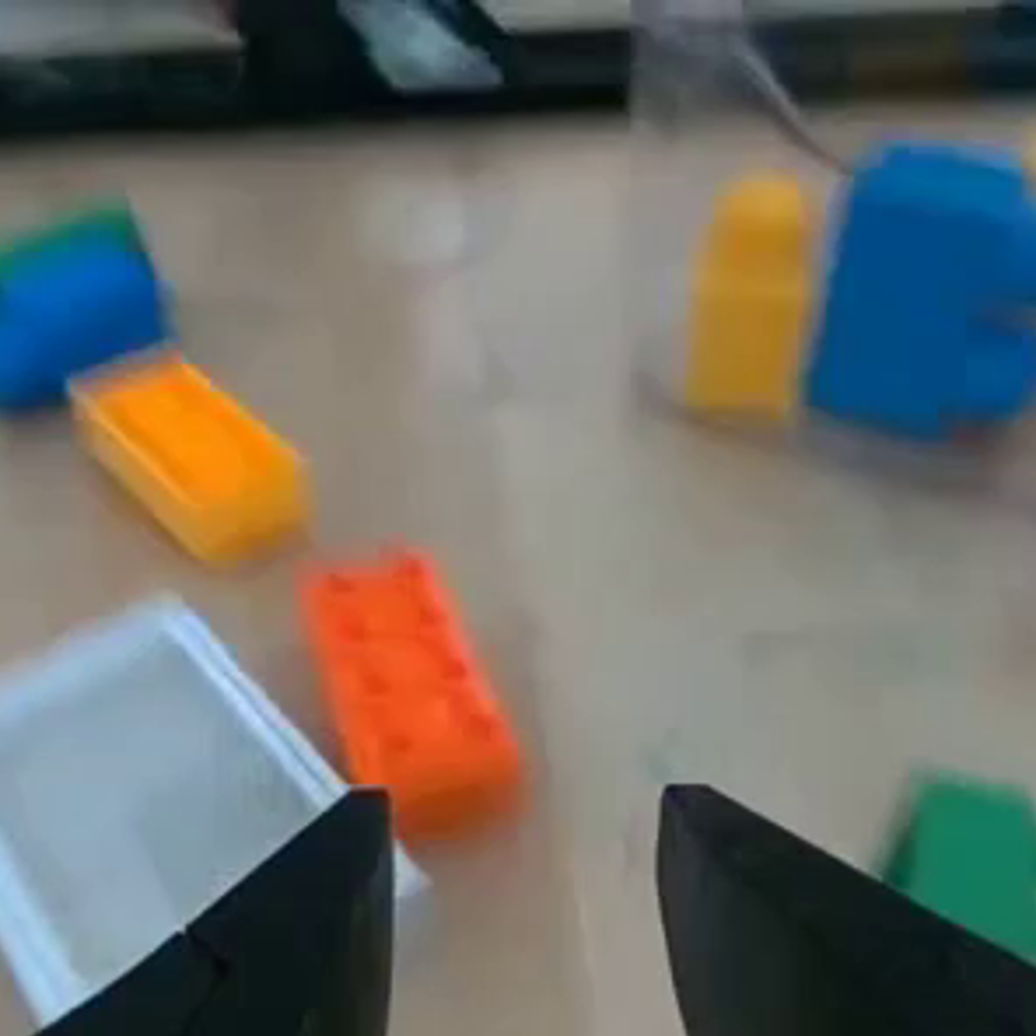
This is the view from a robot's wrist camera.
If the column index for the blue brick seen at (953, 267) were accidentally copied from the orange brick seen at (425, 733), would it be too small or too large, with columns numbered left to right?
too small
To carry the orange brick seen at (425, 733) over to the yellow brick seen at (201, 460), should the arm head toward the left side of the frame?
yes
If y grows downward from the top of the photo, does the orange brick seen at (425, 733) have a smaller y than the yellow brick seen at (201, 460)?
no
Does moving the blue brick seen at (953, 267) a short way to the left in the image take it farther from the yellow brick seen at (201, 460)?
no
